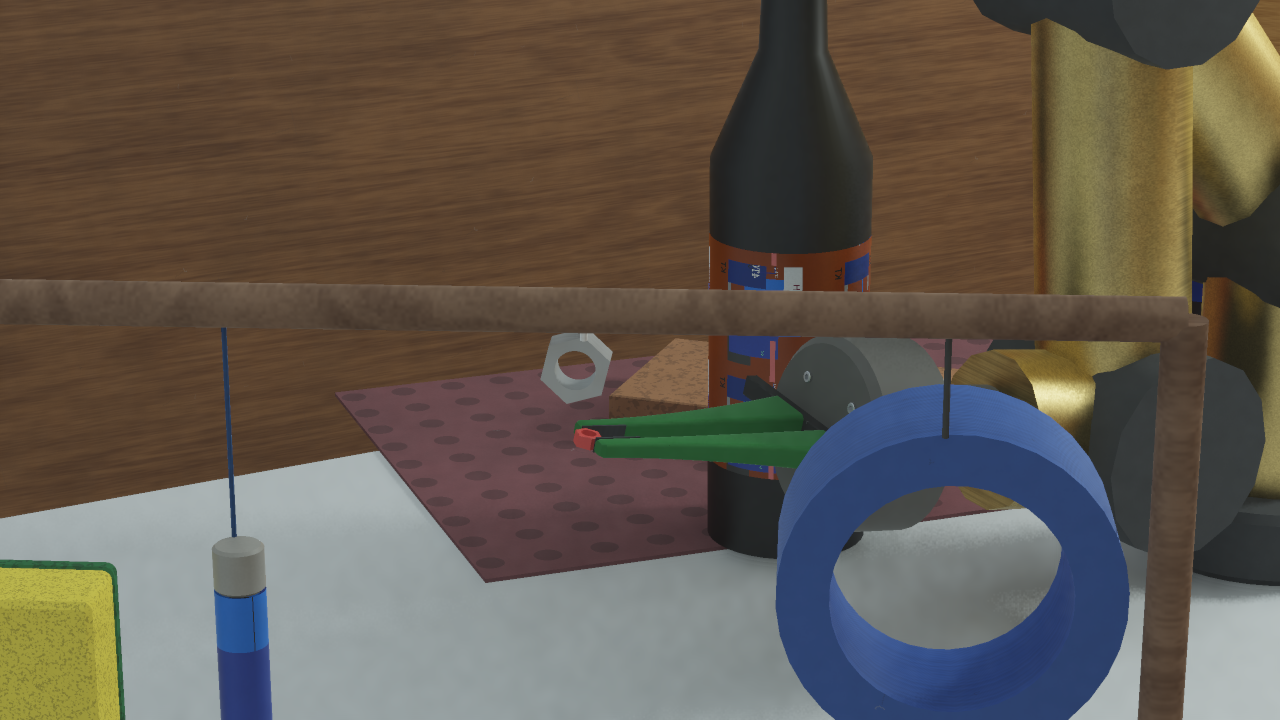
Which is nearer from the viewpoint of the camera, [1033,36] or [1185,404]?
[1185,404]

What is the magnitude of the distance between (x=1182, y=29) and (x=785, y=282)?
0.726 feet

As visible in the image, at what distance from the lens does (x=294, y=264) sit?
178.4 centimetres

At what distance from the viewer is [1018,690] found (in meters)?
0.863

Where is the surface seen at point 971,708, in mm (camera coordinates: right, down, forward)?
(104, 110, 865)

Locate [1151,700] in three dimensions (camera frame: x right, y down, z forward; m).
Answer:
(0.159, 0.106, 0.853)

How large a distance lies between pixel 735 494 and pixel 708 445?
201mm

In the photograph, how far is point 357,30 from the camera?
1760 mm

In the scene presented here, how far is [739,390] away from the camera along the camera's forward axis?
4.208 ft

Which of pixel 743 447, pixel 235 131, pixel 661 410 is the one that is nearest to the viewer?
pixel 743 447

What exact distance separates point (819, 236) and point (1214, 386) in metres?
0.191

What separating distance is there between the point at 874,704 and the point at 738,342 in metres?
0.428

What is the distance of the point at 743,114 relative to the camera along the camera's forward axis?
1256 millimetres

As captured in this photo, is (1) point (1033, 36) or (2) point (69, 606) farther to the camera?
(1) point (1033, 36)

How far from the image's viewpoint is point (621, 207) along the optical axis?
1.892 metres

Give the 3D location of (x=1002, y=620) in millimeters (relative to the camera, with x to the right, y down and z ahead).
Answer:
(163, 117, 1236)

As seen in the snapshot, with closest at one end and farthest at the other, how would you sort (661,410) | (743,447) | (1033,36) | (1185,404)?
(1185,404)
(743,447)
(1033,36)
(661,410)

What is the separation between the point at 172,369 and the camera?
1.763 m

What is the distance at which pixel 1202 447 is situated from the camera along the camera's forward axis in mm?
1196

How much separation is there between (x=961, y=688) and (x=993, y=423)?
0.091 metres

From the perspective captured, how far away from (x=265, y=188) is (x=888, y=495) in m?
0.982

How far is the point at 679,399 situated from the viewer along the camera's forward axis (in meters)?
1.442
